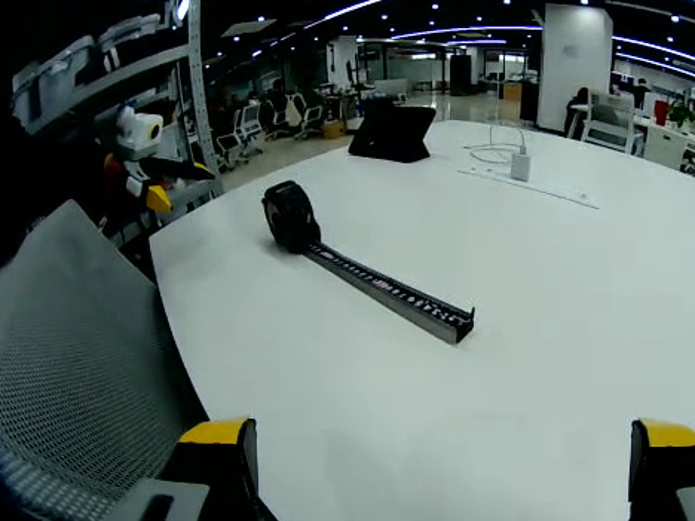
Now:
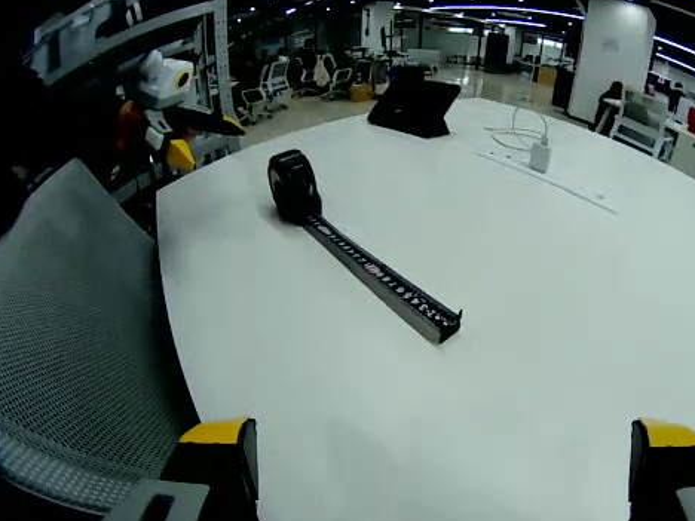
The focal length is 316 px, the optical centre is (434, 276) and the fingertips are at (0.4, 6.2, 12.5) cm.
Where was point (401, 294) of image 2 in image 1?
[413, 303]
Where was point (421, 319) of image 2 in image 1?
[435, 323]
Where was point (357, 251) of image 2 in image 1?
[362, 270]
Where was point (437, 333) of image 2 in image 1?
[453, 333]
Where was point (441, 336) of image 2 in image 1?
[458, 335]
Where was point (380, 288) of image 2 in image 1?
[391, 300]
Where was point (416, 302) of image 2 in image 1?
[428, 308]
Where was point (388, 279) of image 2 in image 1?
[397, 291]
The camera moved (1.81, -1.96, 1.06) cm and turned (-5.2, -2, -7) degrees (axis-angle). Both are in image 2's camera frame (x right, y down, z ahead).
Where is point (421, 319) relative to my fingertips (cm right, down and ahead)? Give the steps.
Match in image 1: (435, 323)
Lens distortion: small
Without the rotation = (435, 323) rotated by (5.2, 2, 7) degrees = (442, 295)
Shift in y = 295 - 319 = -24 px
Pixels from centre = 295 - 276 = 19 px
Depth = (focal length · move down - pixels from centre · move ahead) / shift = (316 · (-1.96) - 19 · 1.06) / (-24) = (-619.36 - 20.14) / (-24) = -639.5 / (-24) = 26.6 cm
Right of the camera = (x - centre x) · depth / focal length = (421 - 434) · 26.6 / 316 = -1.1 cm
Down from the camera = (y - centre y) · depth / focal length = (319 - 276) · 26.6 / 316 = 3.6 cm
From the fingertips = (right, down, depth) - fingertips = (-1.1, 3.6, 26.6) - (0.4, 6.2, 12.5) = (-1.5, -2.6, 14.1) cm
Between the fingers? no
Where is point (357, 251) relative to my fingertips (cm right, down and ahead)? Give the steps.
Match in image 1: (362, 270)
Lens distortion: small
Without the rotation = (362, 270) rotated by (5.2, 2, 7) degrees = (376, 233)
Shift in x = 376 - 357 = 19 px
Pixels from centre = 376 - 434 = -58 px
Depth = (focal length · move right - pixels from centre · move ahead) / shift = (316 · 1.81 - (-58) · 1.06) / 19 = (571.96 - (-61.48)) / 19 = 633.44 / 19 = 33.3 cm
Right of the camera ≈ -8.3 cm
Down from the camera ≈ -2.7 cm
From the fingertips = (right, down, depth) - fingertips = (-8.3, -2.7, 33.3) - (0.4, 6.2, 12.5) = (-8.7, -8.9, 20.8) cm
Between the fingers? no
